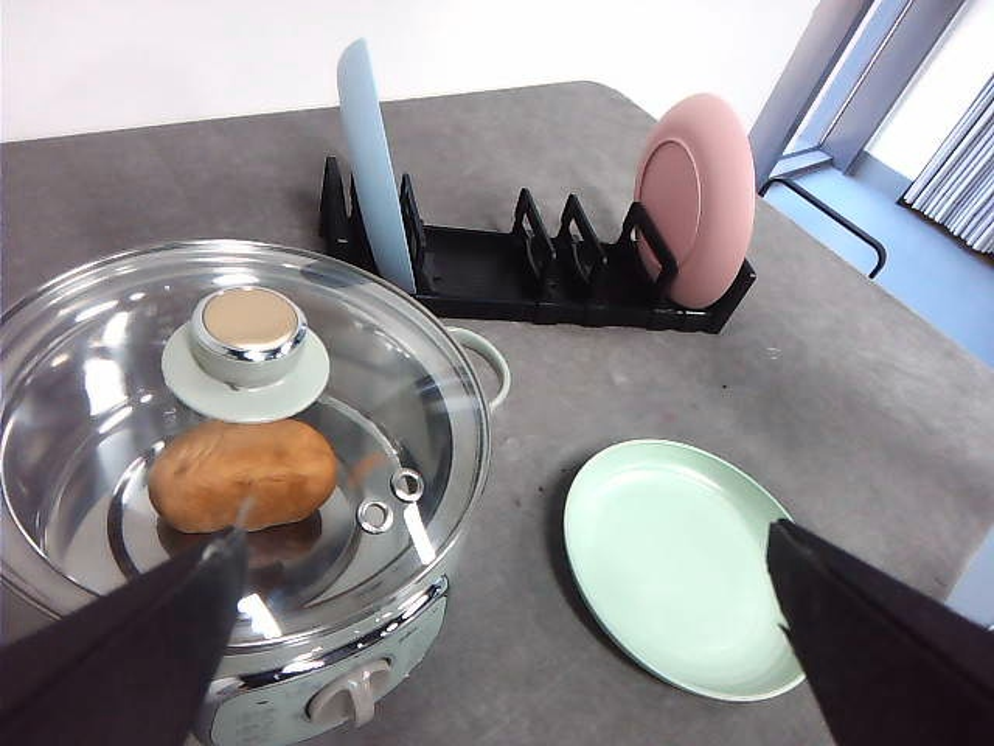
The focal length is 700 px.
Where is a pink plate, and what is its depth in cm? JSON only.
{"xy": [695, 187], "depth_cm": 63.0}
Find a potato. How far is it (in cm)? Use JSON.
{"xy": [277, 467], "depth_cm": 37.0}
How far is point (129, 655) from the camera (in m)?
0.079
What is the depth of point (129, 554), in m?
0.383
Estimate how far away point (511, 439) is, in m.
0.568
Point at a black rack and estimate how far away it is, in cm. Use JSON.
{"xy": [519, 275], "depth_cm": 70.5}
